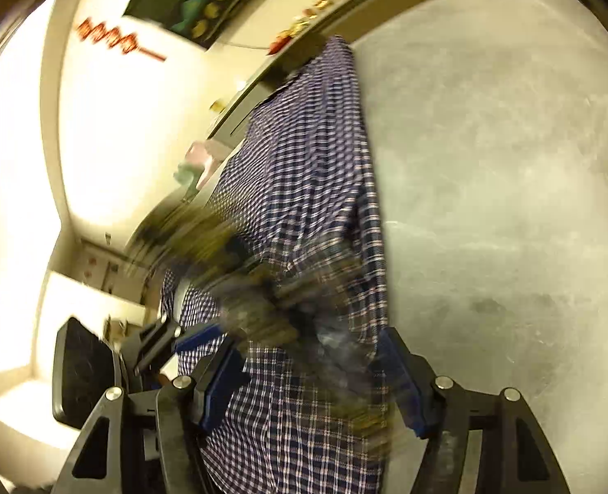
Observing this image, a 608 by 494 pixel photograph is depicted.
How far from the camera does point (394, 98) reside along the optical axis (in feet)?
0.68

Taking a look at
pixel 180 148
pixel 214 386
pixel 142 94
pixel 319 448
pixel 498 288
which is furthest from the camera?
pixel 180 148

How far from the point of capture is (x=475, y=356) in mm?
91

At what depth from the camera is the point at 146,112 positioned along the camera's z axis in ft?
5.69

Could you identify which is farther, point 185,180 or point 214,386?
point 185,180

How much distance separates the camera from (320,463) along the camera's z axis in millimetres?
117

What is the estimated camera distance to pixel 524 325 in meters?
0.08

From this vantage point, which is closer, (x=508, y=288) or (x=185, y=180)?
(x=508, y=288)

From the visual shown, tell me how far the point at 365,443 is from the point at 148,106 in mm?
2528

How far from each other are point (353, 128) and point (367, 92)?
7.0cm

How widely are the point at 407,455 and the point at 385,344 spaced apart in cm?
7.1

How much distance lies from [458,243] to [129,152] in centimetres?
301.9

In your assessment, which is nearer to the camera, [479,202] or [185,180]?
[479,202]

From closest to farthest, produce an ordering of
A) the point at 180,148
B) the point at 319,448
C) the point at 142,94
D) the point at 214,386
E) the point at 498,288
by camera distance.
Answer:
the point at 214,386 < the point at 498,288 < the point at 319,448 < the point at 142,94 < the point at 180,148

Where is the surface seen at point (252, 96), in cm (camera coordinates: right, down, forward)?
(-34.0, -98.1, 140.8)

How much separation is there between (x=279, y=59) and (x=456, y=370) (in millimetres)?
1632

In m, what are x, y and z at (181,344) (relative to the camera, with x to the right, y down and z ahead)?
(-0.085, 0.065, 0.148)

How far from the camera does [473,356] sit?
9.2 centimetres

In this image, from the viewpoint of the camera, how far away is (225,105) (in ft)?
5.80

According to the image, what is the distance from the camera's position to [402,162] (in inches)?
6.83

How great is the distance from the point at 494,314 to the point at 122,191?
12.371 ft

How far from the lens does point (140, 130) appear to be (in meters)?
1.91

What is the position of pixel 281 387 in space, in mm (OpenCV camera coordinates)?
(-18, 108, 173)
